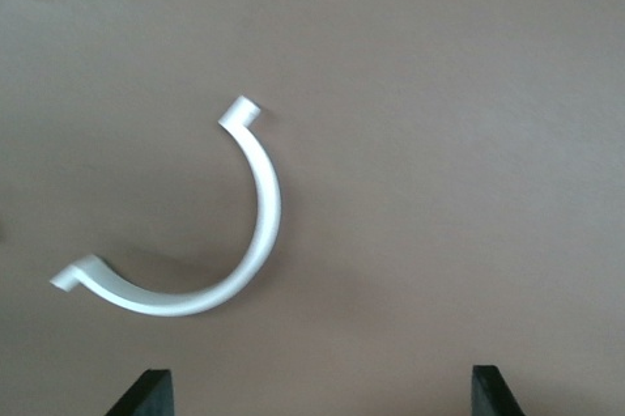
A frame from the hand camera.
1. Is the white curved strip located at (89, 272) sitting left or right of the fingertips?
left
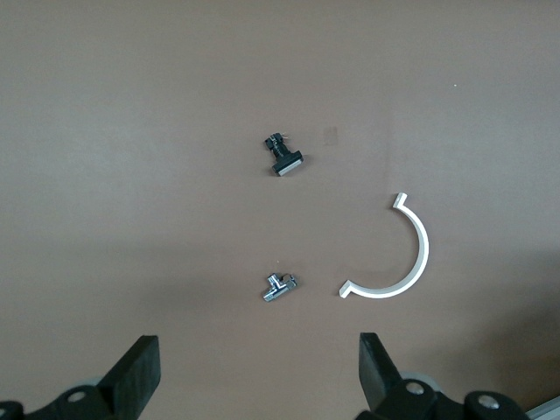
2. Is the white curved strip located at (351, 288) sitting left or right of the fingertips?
right
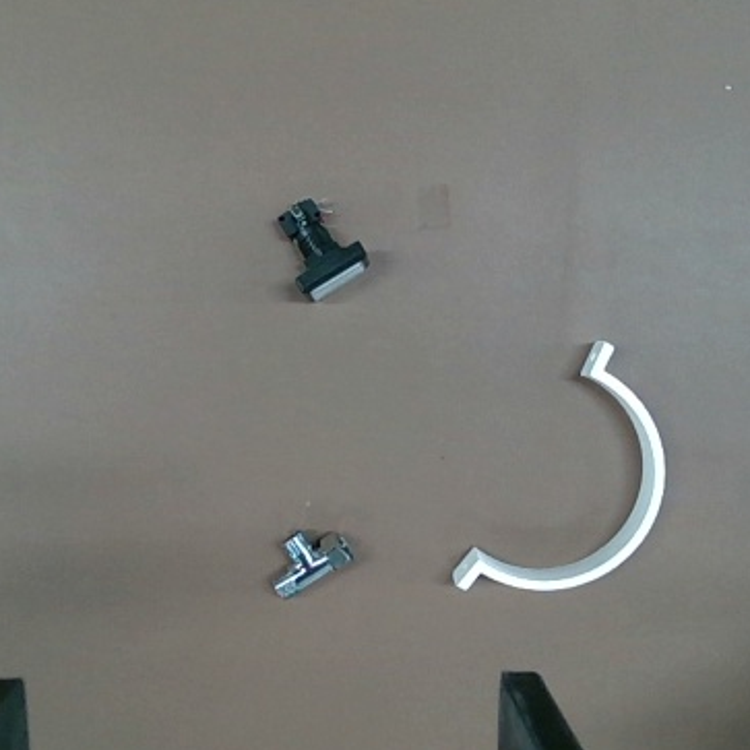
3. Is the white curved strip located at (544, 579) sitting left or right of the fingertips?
right
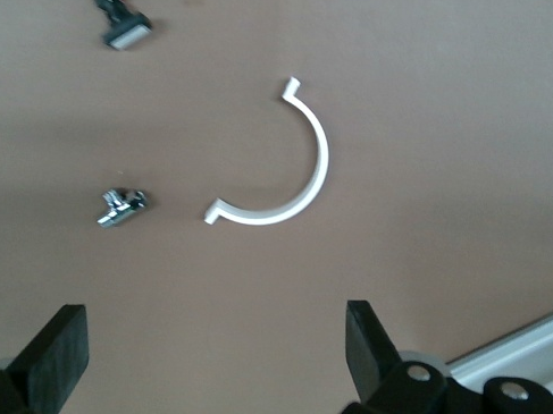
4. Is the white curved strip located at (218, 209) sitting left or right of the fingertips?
left
